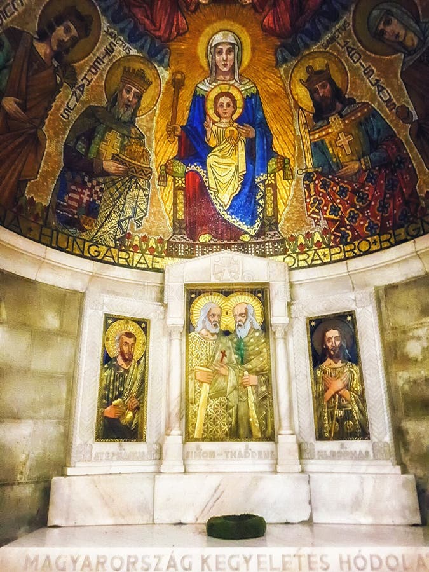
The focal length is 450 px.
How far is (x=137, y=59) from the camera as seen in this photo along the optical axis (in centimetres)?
770

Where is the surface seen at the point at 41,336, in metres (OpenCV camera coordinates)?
(-2.74, 0.80, 7.09)

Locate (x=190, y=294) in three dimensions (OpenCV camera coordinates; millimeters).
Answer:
(-435, 159, 8281)

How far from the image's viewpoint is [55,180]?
7531 millimetres

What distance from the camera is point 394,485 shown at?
6.54 metres

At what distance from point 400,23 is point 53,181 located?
5.97 meters

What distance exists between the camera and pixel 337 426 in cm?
731

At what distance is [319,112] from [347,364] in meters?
4.45

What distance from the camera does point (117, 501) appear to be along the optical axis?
22.2 ft

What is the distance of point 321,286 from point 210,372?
8.34 ft

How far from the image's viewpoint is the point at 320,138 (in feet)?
26.7

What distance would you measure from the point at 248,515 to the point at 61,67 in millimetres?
7233

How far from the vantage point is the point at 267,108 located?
832 centimetres

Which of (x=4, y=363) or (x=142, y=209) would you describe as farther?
(x=142, y=209)

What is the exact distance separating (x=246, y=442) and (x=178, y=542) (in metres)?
2.27

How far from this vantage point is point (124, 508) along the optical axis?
673 cm

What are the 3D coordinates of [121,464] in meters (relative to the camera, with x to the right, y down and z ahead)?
(-1.50, 2.88, 7.21)

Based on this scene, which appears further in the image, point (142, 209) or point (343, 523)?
point (142, 209)

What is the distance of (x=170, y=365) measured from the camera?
25.8 ft

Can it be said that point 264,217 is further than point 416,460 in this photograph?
Yes

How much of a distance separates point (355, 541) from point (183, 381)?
360 cm
